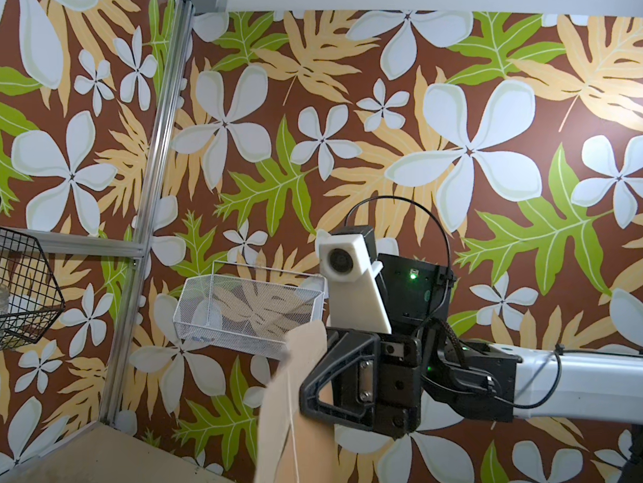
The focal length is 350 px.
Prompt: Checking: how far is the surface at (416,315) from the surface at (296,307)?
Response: 14.9 in

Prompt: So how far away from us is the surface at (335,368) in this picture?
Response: 9.5 in

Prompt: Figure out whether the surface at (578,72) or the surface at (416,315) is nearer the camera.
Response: the surface at (416,315)

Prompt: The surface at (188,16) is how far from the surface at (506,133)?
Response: 27.5 in

